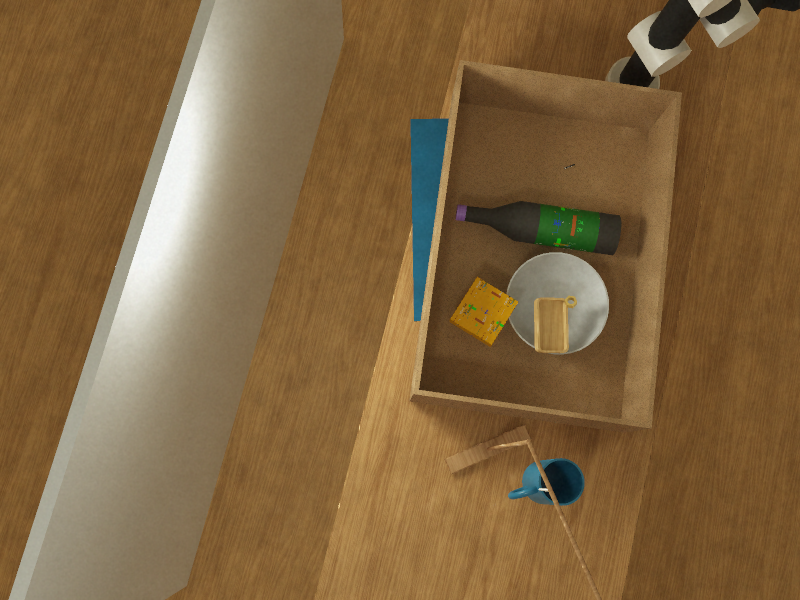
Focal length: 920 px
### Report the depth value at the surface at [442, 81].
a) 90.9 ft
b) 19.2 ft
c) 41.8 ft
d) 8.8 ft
d)

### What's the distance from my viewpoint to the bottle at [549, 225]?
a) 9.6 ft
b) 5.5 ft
b)

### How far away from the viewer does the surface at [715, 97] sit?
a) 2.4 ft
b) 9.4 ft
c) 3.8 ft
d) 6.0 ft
d)

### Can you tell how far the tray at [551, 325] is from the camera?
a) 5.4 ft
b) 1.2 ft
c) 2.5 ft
a)

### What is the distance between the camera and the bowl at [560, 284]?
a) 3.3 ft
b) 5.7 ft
b)

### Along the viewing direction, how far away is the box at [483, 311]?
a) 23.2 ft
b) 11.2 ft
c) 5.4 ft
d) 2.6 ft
c)

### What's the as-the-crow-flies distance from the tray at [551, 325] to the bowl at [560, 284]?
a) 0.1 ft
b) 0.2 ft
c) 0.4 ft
c)

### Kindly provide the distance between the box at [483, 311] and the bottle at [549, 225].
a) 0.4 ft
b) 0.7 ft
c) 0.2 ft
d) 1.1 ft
b)

